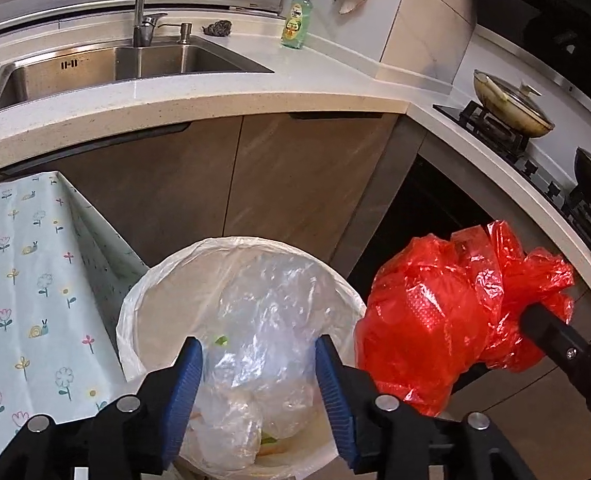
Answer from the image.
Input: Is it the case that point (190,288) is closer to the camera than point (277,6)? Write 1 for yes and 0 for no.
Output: 1
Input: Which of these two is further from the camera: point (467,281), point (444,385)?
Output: Point (467,281)
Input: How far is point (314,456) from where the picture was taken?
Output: Approx. 20.8cm
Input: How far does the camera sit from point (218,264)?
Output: Approx. 34.7cm
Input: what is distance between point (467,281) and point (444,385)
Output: Approx. 4.7cm
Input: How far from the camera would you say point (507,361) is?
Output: Approx. 13.5cm
